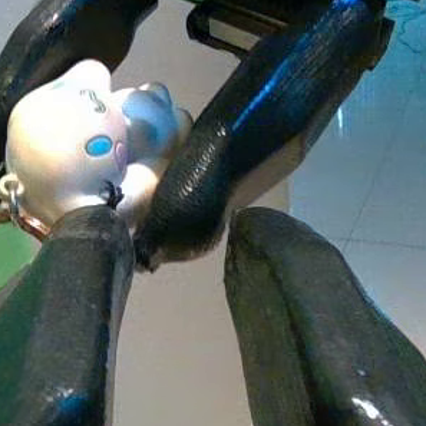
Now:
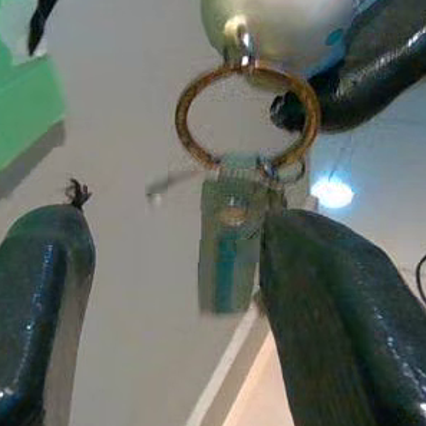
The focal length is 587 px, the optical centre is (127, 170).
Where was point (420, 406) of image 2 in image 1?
on the gripper
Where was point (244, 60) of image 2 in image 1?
moved
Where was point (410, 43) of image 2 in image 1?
moved
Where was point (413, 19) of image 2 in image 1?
moved
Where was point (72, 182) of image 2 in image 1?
hidden
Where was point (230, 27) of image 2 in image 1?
moved
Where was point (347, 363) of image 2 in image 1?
on the gripper
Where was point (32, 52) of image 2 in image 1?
out of view
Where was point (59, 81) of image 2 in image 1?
hidden
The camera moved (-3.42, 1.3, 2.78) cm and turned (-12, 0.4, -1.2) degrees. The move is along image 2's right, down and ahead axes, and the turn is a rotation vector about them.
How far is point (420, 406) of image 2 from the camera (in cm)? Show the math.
Same point in image 1: it moves with the camera, so can't triangulate
Depth by eye ≈ 5.7 cm
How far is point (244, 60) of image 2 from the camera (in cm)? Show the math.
Same point in image 1: it moved, so can't triangulate
Depth by eye ≈ 11.5 cm
